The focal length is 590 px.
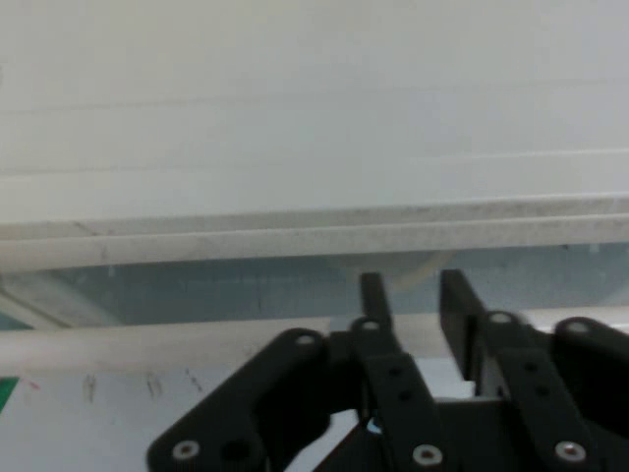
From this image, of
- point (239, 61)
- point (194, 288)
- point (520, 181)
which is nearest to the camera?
point (520, 181)

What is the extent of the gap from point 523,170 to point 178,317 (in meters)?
0.382

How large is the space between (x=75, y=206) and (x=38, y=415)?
0.366 meters

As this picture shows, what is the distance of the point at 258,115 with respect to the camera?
0.257 meters

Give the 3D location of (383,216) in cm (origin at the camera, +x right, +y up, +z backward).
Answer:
(2.8, 0.8, -24.4)

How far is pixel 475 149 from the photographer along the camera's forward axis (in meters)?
0.247

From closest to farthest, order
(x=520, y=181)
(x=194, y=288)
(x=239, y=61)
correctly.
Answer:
1. (x=520, y=181)
2. (x=239, y=61)
3. (x=194, y=288)

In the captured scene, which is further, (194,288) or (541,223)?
(194,288)

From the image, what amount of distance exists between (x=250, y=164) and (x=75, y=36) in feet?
0.355

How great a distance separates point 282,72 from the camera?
0.872 ft

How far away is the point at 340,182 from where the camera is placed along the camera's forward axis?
0.243m

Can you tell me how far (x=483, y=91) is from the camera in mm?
258

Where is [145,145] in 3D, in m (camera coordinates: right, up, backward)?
(-0.072, 0.038, -0.253)

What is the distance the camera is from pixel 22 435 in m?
0.524

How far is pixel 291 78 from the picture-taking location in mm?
265

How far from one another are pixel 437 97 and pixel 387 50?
1.30 inches

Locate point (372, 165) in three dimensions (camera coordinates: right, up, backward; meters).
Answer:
(0.024, 0.029, -0.245)

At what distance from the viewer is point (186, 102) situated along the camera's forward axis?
0.261 meters

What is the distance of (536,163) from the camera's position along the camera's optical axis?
0.243 m

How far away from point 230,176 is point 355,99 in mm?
64

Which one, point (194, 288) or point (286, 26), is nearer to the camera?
point (286, 26)

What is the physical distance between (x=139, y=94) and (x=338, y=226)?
106 mm
